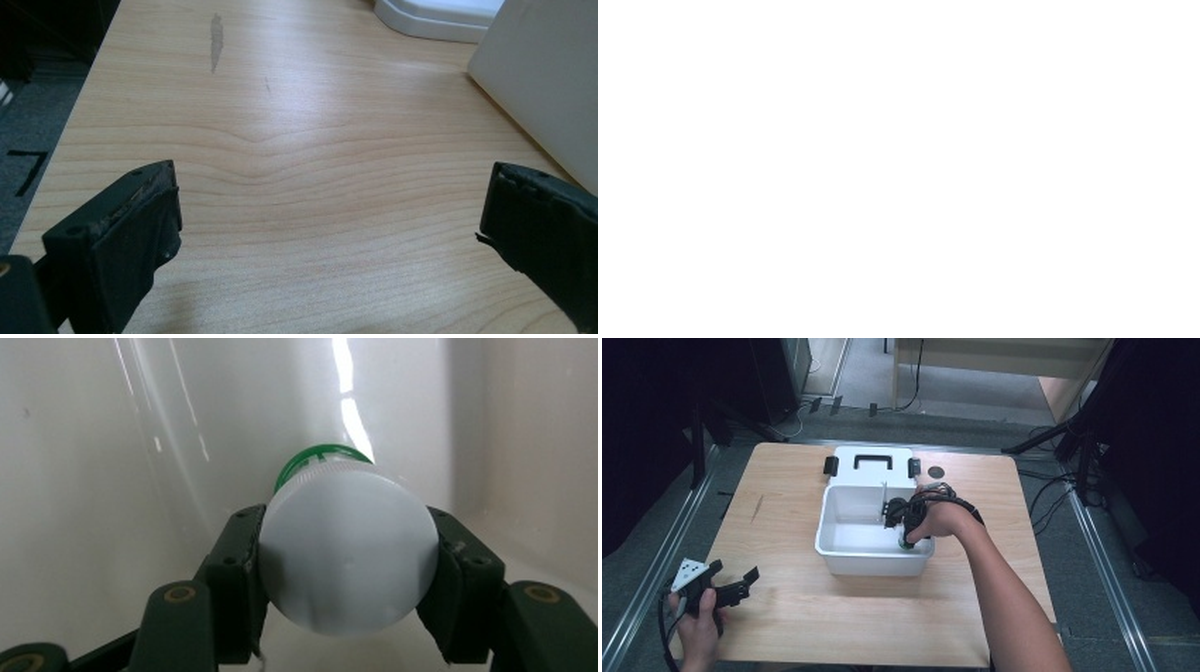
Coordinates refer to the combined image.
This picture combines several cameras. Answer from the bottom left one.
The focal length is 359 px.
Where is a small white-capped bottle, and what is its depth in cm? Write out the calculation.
Location: (348, 556)
Edge pixels: (289, 616), (394, 478)
Apparent span = √((394 − 289)² + (616 − 478)²) = 173 px
True span ≈ 4.1 cm
Distance from the camera = focal length × true span ÷ apparent span = 359 × 4.1 ÷ 173 = 8.5 cm
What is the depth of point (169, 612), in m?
0.064
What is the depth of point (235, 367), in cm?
14.3
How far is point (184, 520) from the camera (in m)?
0.159
